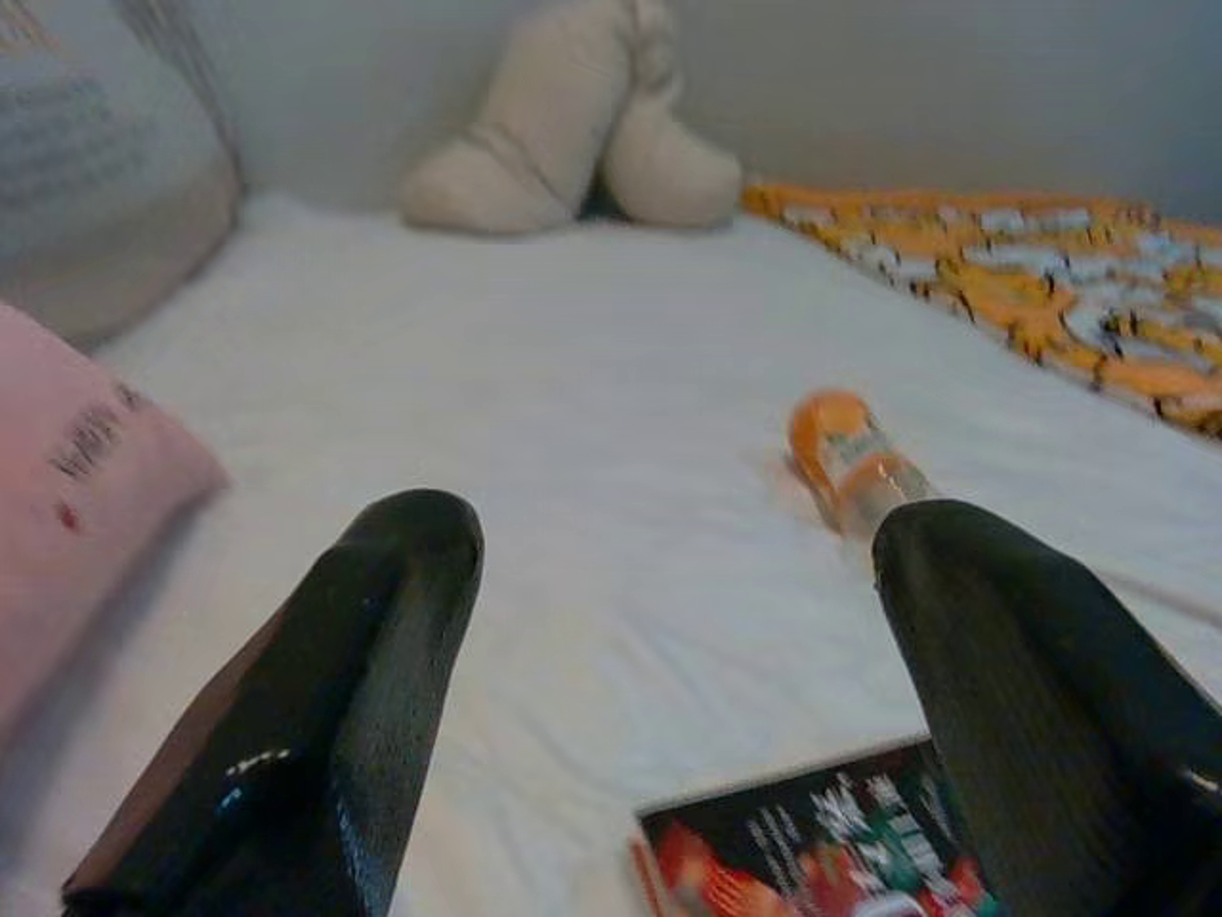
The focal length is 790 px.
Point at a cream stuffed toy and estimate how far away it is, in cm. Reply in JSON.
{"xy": [583, 94], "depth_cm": 104.4}
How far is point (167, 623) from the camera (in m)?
0.365
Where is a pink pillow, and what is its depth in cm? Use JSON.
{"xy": [100, 467], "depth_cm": 33.1}
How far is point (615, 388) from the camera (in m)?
0.633
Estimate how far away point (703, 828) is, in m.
0.268
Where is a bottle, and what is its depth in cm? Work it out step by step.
Location: (860, 476)
Edge pixels: (814, 489), (886, 436)
Apparent size = √((886 − 814)² + (489 − 436)²) = 89 px
Physical size ≈ 5.6 cm
Depth = focal length × physical size / apparent size = 790 × 5.6 / 89 = 49.7 cm
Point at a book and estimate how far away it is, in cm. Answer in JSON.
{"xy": [860, 835], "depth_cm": 27.0}
